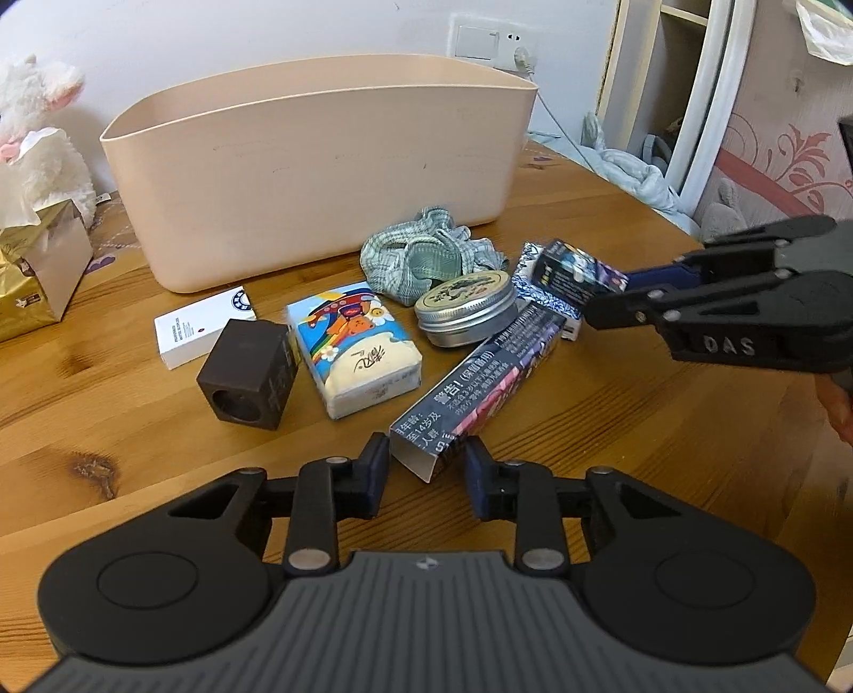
Input: Give the depth of the long cartoon-printed box at (360, 354) relative to the camera. [cm] Answer in JSON.
Output: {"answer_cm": 17.9}
Input: Could you tell me the width of the long cartoon-printed box at (360, 354)? [cm] Answer in JSON.
Output: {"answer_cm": 4.8}
Input: Planning a pinch grasp: is the round tin at (466, 309) narrower than the 11 cm finger gap? Answer in JSON.
Output: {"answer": true}
Input: What is the true 3D distance from the long cartoon-printed box at (360, 354) to the green checked cloth at (410, 254)? [cm] Answer in JSON.
Output: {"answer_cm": 6.7}
